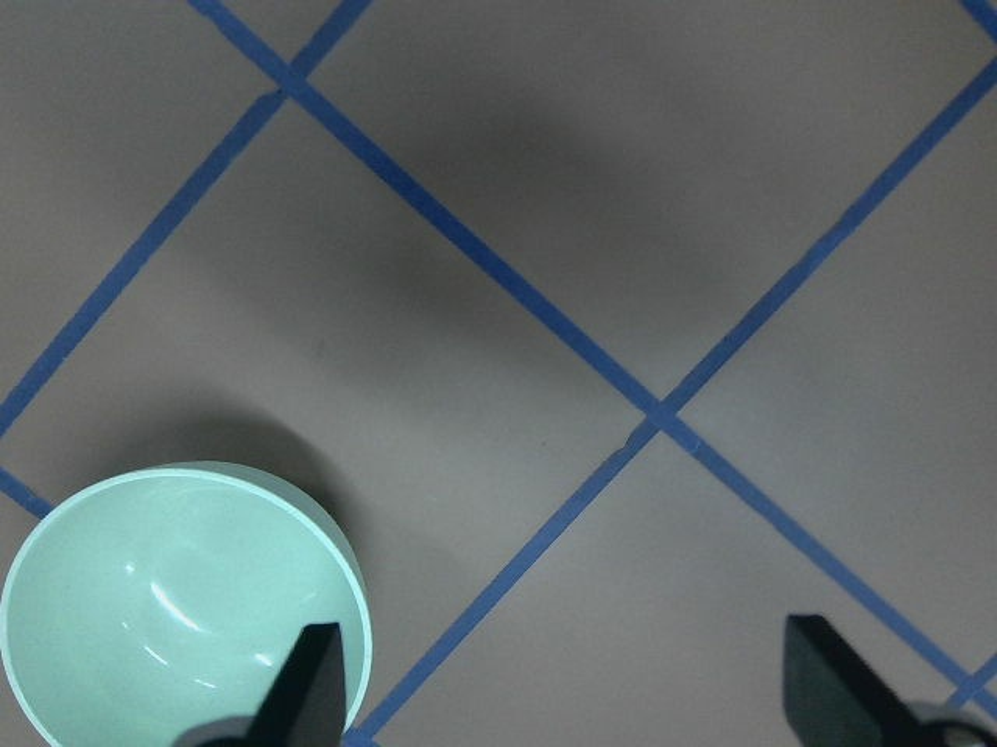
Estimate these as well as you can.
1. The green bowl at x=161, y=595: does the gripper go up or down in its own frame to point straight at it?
Down.
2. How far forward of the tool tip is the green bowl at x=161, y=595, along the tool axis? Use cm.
17.3cm.
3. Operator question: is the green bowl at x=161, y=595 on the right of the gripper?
No.
